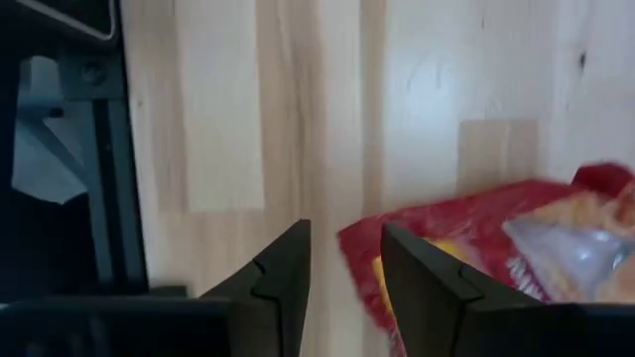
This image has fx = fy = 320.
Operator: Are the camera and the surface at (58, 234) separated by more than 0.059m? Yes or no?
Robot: Yes.
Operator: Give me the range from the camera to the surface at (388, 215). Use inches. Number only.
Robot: 5.1
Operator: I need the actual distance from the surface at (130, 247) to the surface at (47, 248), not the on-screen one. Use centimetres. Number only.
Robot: 3.7
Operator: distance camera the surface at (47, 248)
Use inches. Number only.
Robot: 5.5
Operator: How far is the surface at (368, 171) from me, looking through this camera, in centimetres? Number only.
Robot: 14.1
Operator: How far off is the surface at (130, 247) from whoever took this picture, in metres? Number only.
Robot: 0.140
